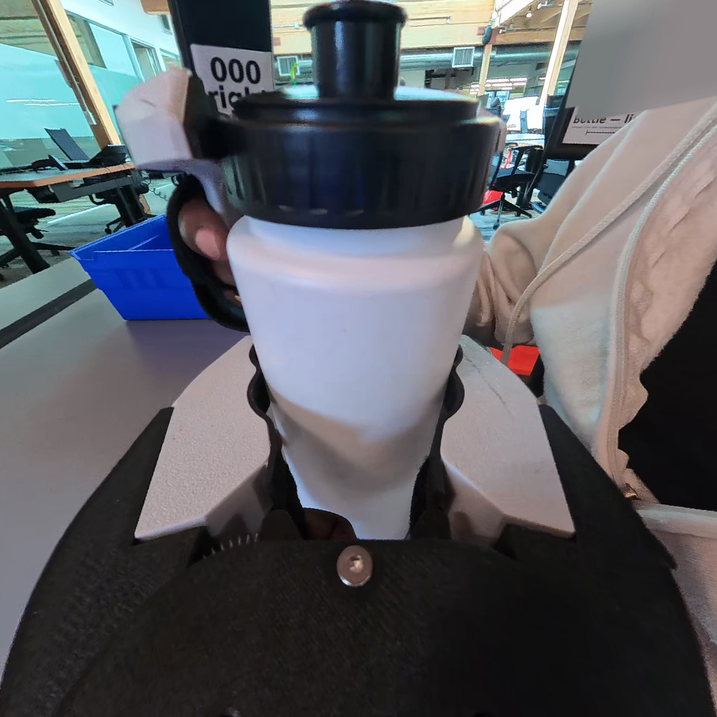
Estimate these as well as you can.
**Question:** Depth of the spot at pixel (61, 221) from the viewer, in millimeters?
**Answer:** around 4098mm

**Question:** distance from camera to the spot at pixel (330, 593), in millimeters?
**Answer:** around 46mm

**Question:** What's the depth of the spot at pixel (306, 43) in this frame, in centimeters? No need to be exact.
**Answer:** around 484cm

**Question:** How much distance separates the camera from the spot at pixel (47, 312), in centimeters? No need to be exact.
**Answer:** around 47cm

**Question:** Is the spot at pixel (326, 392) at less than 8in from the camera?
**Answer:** yes

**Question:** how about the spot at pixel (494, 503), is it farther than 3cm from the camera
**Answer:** yes

